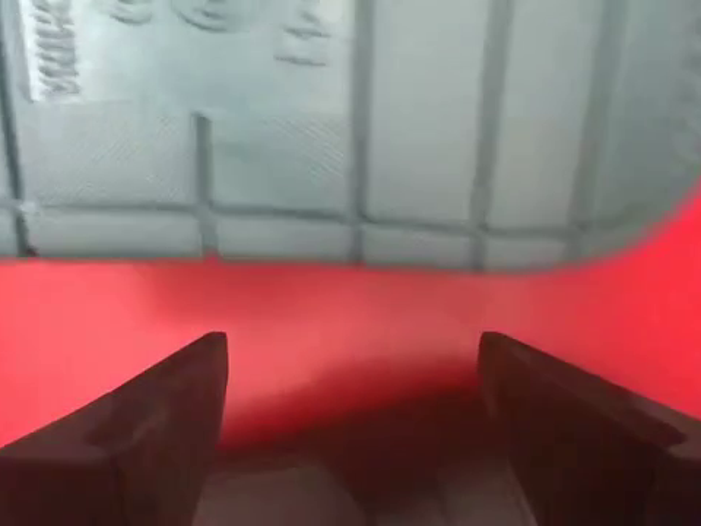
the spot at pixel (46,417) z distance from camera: 16 cm.
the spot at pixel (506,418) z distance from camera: 10 cm.
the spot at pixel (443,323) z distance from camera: 17 cm.
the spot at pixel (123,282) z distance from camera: 15 cm.
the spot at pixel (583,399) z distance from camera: 8 cm.
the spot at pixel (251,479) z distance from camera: 14 cm.
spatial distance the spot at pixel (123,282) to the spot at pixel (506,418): 12 cm.
